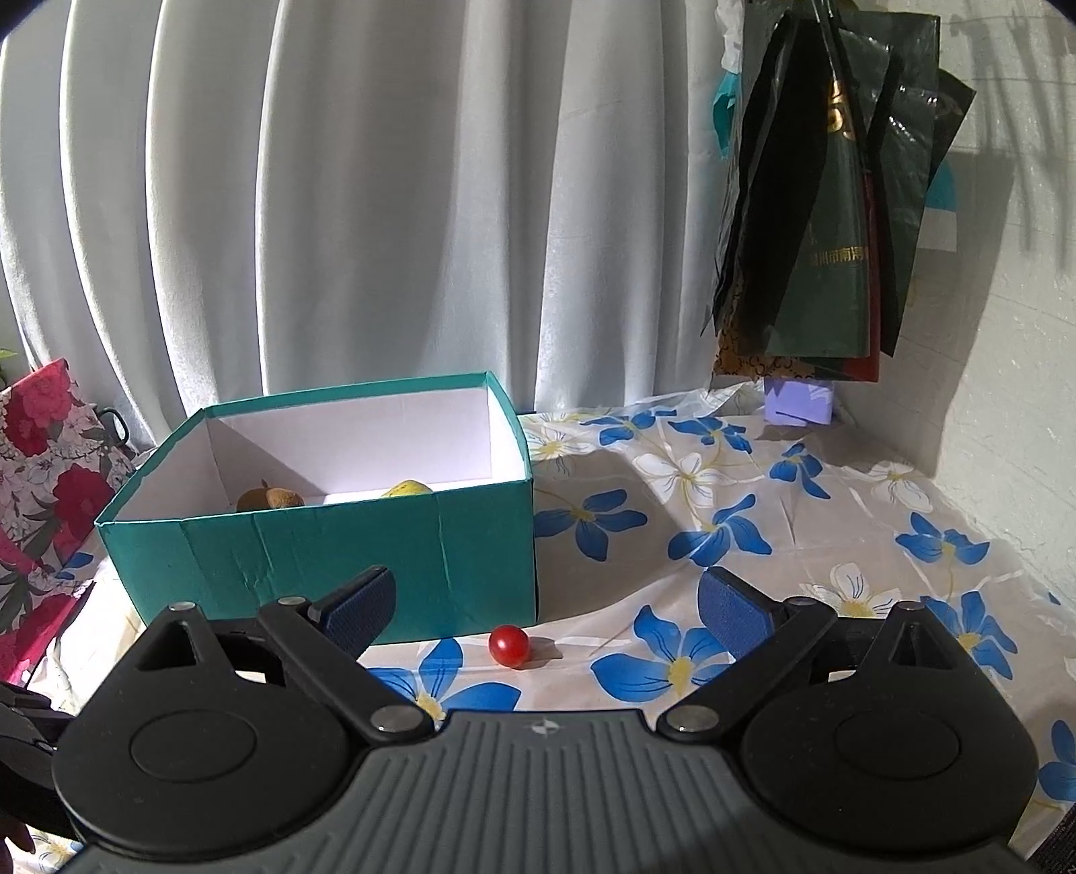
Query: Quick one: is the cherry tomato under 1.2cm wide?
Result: nope
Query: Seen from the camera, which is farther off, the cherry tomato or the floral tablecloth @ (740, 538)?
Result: floral tablecloth
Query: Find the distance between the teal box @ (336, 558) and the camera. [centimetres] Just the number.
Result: 25.9
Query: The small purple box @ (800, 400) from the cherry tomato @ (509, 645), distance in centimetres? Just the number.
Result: 35.1
